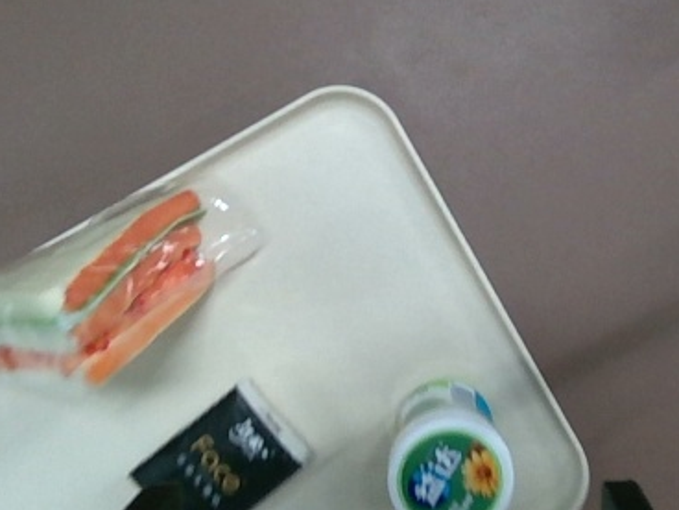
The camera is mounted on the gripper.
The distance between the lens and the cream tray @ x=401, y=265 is 0.380 m.
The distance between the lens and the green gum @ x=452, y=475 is 0.301 m.
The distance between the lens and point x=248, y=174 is 0.387 m.
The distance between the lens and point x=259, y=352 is 0.392 m.
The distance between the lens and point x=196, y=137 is 0.392 m.
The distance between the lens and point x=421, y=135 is 0.377 m.
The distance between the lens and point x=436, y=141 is 0.376 m.
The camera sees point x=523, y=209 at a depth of 0.372 m.
